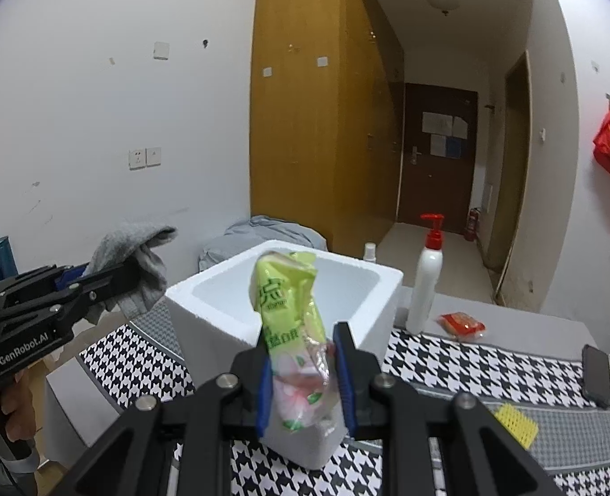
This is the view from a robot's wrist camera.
Q: Using depth, how far is the surface at x=273, y=200 from the surface at x=150, y=142? [metres]
A: 0.86 m.
Q: Determine whether the surface at x=314, y=141 is located at a distance greater than 3 m from the camera. (Y/N)
A: N.
Q: Depth estimate for the surface at x=403, y=200, please. [metres]
A: 3.73 m.
Q: Tell me the distance from the viewpoint to the surface at x=150, y=142. [metres]
A: 1.02 m.
Q: The surface at x=453, y=154 or the surface at x=219, y=132: which one is farther away from the camera?
A: The surface at x=453, y=154.
Q: For the log: distance between the surface at x=314, y=141 and the surface at x=219, y=132? [metres]
A: 0.54 m.
Q: Looking at this photo, what's the depth of the surface at x=384, y=31? [metres]
A: 1.95 m.
Q: Is the surface at x=273, y=200 less than 0.73 m away from where the picture was taken? (Y/N)
A: N.
